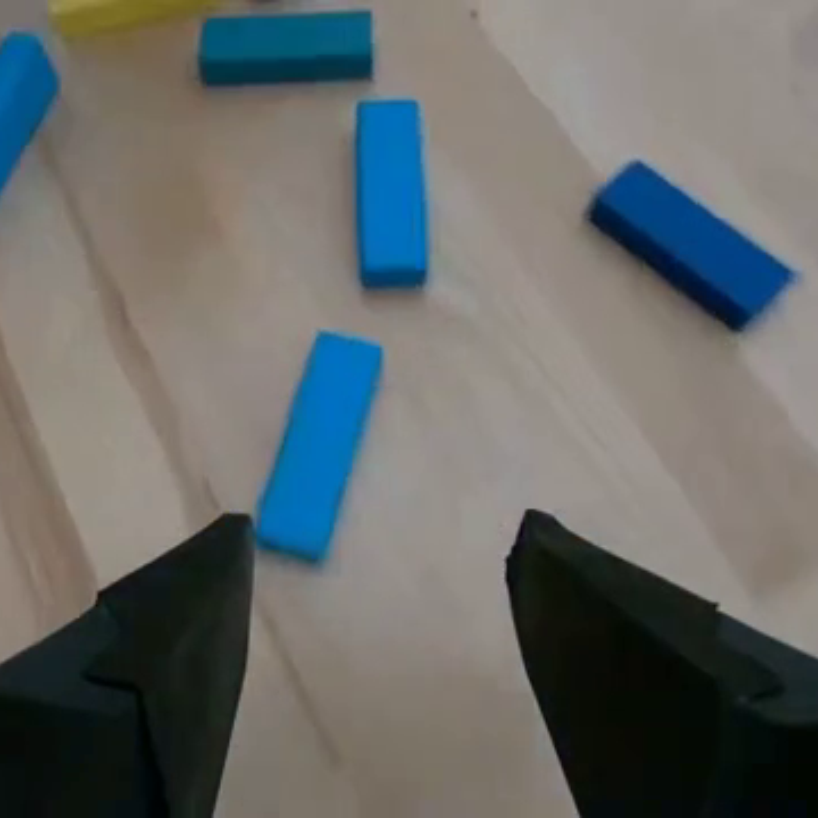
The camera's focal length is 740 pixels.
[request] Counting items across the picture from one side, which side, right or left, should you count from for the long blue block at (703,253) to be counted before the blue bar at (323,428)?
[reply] right
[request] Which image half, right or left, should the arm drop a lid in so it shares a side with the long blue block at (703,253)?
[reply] right
